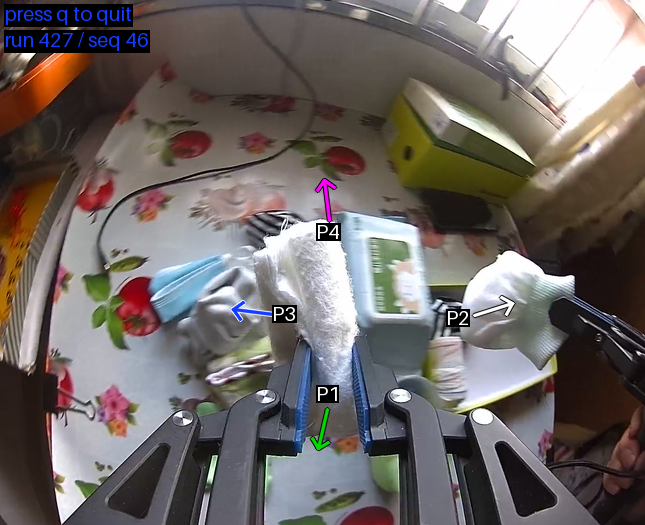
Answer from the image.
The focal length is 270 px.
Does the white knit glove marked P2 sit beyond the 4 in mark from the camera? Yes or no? yes
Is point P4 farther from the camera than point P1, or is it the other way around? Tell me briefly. Point P4, by depth.
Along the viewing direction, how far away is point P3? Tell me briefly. I'd say 8.5 in.
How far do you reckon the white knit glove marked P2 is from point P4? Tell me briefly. approx 12.0 in
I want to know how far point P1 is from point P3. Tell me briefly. It's about 6.4 in.
